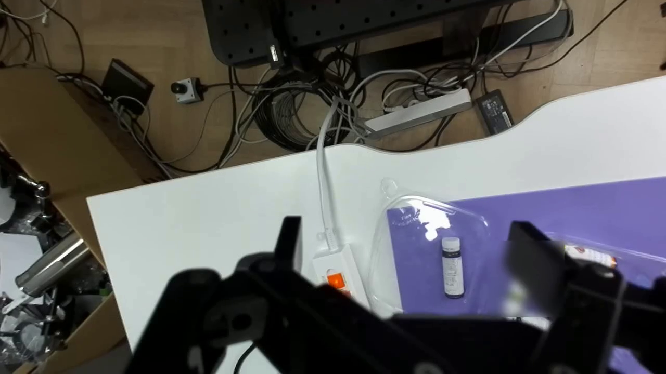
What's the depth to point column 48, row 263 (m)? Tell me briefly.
Somewhere near 1.14 m.
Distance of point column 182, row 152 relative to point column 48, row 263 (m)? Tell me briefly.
About 0.59 m, straight-line.
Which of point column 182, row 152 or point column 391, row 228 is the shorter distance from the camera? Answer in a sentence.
Pretty sure it's point column 391, row 228.
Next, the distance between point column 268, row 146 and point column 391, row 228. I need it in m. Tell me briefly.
Roughly 0.98 m in a straight line.
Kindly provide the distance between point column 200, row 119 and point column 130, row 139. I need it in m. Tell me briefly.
Around 0.30 m, point to point.
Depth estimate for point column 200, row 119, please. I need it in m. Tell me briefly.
Estimated at 1.48 m.
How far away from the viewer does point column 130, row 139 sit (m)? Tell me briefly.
1.52 m, roughly.
